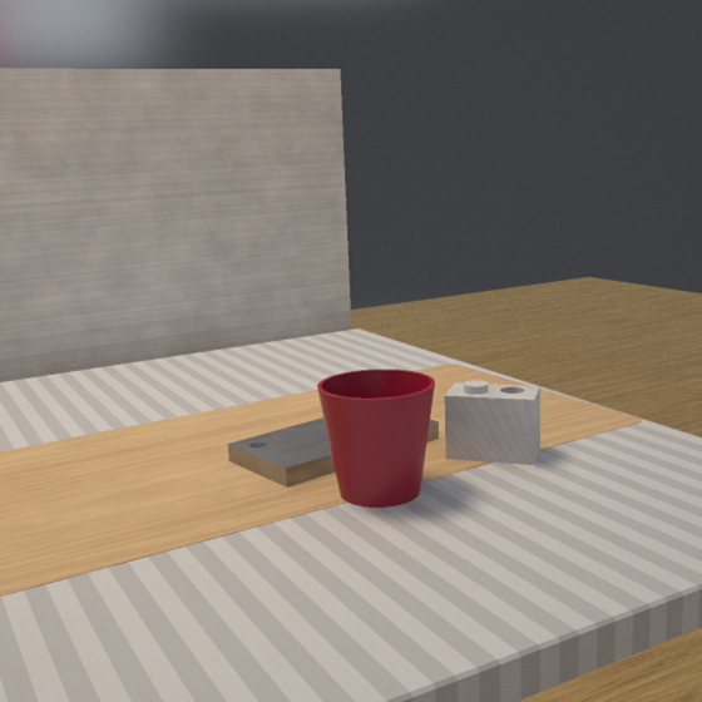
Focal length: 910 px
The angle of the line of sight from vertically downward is 77°.
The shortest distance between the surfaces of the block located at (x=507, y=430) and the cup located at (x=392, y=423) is 0.050 m.
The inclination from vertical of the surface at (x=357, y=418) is 9°.
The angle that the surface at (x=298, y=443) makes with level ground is 0°.
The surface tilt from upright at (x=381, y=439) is 9°.
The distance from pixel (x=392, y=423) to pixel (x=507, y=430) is 0.140 m.
